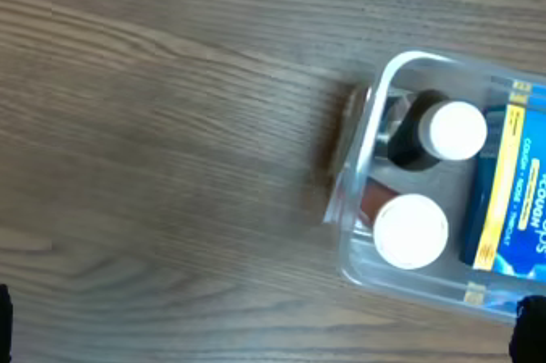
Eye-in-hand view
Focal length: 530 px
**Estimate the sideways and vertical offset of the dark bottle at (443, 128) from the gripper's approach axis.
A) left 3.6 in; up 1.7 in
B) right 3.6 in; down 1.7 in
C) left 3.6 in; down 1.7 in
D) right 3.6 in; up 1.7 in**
B

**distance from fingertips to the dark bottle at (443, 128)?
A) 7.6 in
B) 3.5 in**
A

